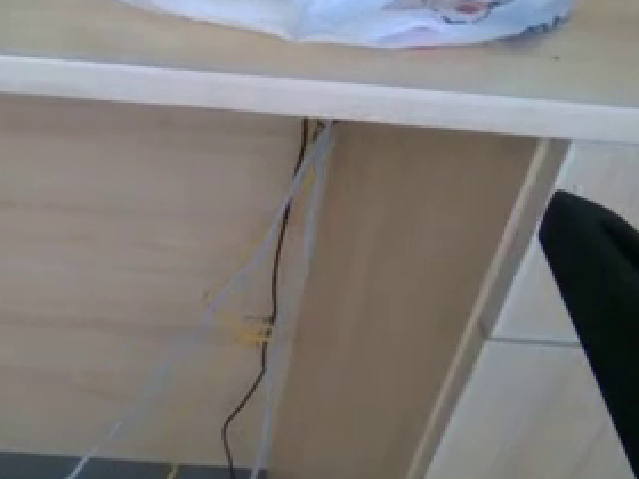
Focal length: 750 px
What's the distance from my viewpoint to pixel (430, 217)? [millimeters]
about 566 mm

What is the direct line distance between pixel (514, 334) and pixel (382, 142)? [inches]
about 11.2 in

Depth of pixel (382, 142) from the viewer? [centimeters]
about 70.8 cm

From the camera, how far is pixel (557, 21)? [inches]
about 18.3 in

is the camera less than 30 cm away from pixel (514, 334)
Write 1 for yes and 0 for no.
0

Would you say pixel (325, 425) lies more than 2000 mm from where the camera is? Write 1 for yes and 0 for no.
0

